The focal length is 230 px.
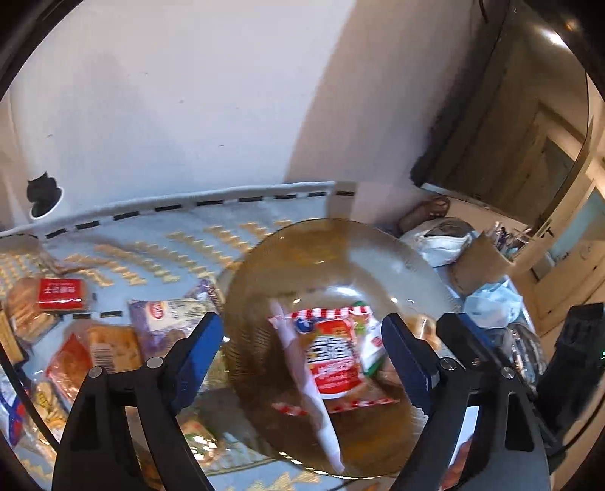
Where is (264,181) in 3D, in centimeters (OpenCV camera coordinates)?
(-4.5, -8.8, 27.6)

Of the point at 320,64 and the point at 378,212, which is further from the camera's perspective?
the point at 378,212

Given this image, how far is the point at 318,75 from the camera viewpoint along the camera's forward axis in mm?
187

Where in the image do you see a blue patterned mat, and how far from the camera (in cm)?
(151, 242), 19.0 cm

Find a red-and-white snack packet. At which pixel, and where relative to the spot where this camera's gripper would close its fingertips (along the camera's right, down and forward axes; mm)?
(333, 363), offset (25, 48, 28)

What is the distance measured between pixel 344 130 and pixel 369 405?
29.0cm

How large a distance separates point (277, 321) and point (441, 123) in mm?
248

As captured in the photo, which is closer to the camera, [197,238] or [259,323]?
[259,323]

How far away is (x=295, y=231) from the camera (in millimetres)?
241

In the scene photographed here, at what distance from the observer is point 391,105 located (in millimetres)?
233

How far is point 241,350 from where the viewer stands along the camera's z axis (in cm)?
16.7

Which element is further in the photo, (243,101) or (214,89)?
(243,101)

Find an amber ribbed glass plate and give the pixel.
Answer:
[340,264]

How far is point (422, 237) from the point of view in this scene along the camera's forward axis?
350 millimetres

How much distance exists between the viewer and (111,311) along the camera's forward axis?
0.17 meters

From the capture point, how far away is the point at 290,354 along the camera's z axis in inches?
6.77

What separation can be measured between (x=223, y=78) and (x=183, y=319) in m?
0.22

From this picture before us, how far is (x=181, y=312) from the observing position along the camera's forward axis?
0.566 feet

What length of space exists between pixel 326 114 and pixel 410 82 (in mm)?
124

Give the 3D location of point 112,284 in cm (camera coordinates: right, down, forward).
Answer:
(-19.8, 3.4, 18.3)
